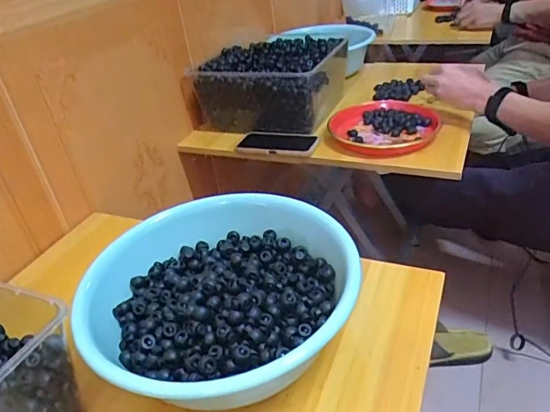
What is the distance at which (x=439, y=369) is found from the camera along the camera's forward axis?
1002mm

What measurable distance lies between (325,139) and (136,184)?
14.95 inches

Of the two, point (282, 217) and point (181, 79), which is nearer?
point (282, 217)

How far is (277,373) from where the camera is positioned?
1.260 ft

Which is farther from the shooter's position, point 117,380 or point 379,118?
point 379,118

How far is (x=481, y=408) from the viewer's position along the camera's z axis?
36.49 inches

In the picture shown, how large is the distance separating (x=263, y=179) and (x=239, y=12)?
0.476 metres

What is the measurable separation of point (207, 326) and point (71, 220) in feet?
1.396

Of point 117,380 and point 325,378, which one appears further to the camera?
point 325,378

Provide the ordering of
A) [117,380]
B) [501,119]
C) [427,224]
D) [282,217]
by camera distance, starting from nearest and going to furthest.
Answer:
[117,380] < [282,217] < [501,119] < [427,224]

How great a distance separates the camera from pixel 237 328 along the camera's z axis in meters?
0.459

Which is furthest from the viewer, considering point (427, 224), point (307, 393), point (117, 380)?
point (427, 224)

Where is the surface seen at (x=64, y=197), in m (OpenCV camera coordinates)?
(-0.345, -0.014, 0.753)

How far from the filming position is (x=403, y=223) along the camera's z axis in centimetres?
130.8

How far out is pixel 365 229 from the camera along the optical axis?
1.186m

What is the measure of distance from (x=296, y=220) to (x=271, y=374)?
244mm

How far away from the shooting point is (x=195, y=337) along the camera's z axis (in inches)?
17.95

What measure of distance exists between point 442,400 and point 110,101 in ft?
2.867

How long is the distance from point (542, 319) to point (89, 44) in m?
1.277

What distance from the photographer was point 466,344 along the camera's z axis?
1.031 meters

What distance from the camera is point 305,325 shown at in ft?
1.555

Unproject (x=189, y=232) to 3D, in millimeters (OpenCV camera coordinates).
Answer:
(-115, 36, 617)

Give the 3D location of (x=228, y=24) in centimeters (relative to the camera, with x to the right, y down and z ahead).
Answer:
(-12.4, -48.7, 122.5)
